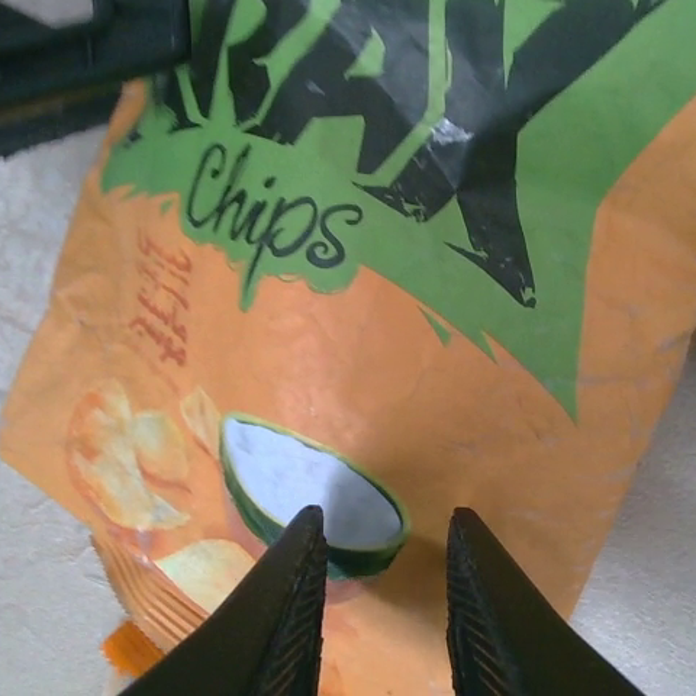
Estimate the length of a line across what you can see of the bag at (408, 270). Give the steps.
Physical span ~ 12.2 cm
Endpoints: (119, 107), (660, 413)
Span in pixels = sqrt((660 - 119)**2 + (413 - 107)**2) = 622 px
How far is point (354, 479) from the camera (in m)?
0.104
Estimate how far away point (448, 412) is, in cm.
10.1
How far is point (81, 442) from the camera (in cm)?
14.0
